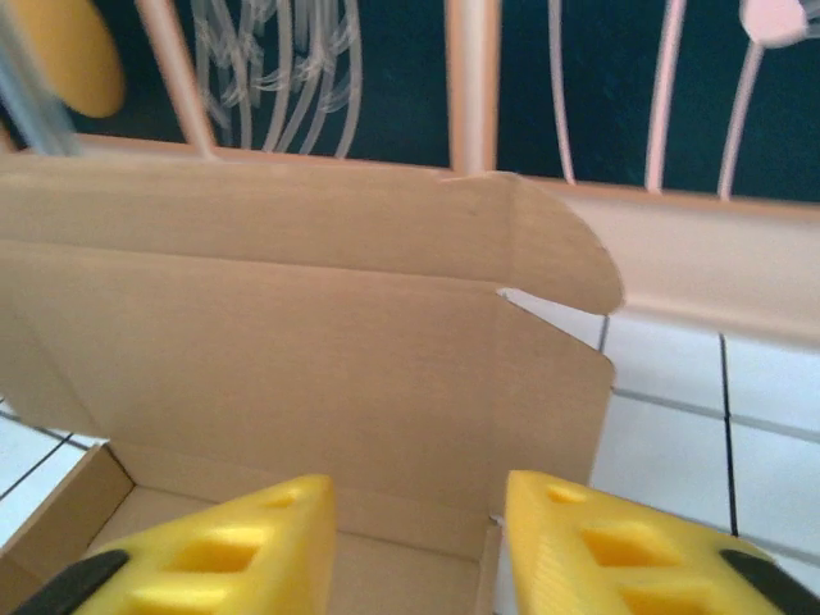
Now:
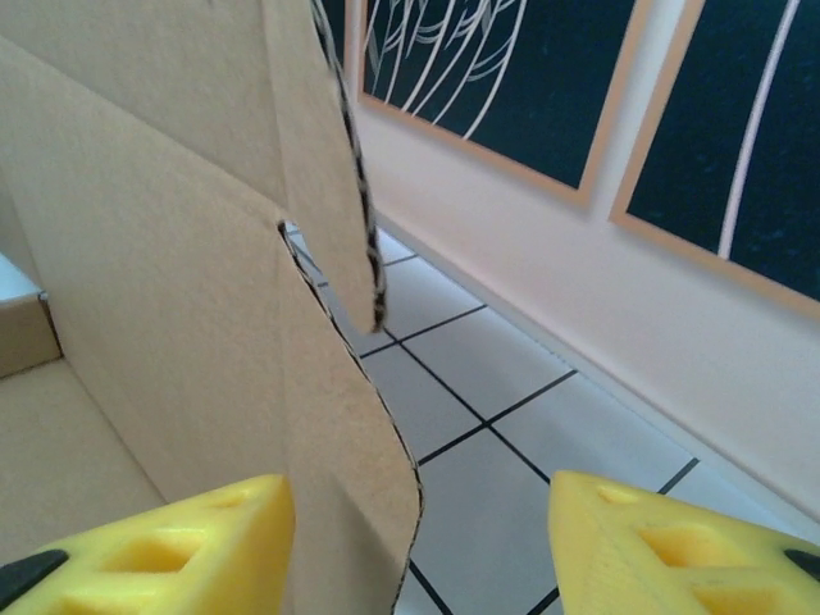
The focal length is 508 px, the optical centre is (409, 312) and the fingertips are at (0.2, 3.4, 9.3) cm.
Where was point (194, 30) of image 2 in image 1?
[452, 225]
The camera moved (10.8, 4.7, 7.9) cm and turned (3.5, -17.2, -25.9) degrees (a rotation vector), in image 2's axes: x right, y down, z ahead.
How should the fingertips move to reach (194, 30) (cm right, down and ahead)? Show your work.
Same point in image 1: (452, 225)
Lens distortion: small
Corrected for the turn = (452, 225) rotated by (-3.5, 17.2, 25.9) degrees = (639, 315)
Parallax in x = 639 - 194 = 445 px
Pixels from centre = 639 - 409 = 230 px
Depth = (focal length * move right - pixels from centre * move ahead) / parallax = (508 * 10.8 - 230 * 7.9) / 445 = (5486.4 - 1817) / 445 = 3669.4 / 445 = 8.2 cm
Right of the camera = (x - centre x) * depth / focal length = (194 - 409) * 8.2 / 508 = -3.5 cm
Down from the camera = (y - centre y) * depth / focal length = (30 - 312) * 8.2 / 508 = -4.6 cm
Offset = (right, down, depth) - fingertips = (-3.5, -4.6, 8.2) - (0.2, 3.4, 9.3) = (-3.7, -8.0, -1.1) cm
Between the fingers? no
